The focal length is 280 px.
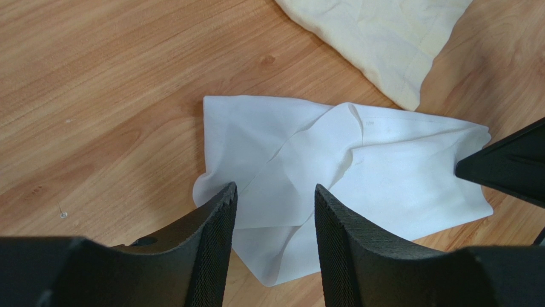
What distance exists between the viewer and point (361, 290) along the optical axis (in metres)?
0.066

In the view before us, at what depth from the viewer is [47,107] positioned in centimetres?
12.8

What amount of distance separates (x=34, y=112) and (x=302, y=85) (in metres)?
0.139

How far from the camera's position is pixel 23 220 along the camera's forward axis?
124 millimetres

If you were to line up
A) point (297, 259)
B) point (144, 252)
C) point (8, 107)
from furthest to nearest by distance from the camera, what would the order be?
point (297, 259)
point (8, 107)
point (144, 252)

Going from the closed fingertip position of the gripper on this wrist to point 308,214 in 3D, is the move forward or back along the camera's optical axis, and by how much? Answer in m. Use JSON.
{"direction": "forward", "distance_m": 0.021}

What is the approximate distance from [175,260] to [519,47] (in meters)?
0.336

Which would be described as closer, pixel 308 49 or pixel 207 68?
pixel 207 68

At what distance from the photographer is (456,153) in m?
0.212

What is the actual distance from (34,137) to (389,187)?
0.203m

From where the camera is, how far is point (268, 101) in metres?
0.159

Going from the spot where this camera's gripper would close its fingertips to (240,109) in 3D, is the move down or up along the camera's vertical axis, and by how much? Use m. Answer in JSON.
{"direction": "up", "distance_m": 0.045}

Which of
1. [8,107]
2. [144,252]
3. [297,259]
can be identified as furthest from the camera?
[297,259]

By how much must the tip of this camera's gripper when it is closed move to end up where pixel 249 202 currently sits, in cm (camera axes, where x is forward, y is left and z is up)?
(0.8, 1.5, -0.8)

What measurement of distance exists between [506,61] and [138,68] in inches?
11.83

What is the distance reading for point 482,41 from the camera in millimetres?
235

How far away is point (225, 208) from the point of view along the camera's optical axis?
117 mm

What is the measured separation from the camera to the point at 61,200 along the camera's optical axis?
0.129 m

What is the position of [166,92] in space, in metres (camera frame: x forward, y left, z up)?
(0.147, 0.058, 0.034)

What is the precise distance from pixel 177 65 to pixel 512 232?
0.994ft

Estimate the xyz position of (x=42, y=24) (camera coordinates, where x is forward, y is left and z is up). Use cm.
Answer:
(12.8, 10.9, 6.1)

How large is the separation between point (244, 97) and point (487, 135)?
0.205 metres

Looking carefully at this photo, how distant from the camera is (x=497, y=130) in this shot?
9.45 inches

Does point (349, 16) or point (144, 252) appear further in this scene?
point (349, 16)

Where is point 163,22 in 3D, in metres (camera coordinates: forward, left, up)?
(0.147, 0.060, 0.071)

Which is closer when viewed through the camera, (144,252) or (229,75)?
(144,252)

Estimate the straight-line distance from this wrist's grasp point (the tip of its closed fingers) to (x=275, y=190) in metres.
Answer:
0.014
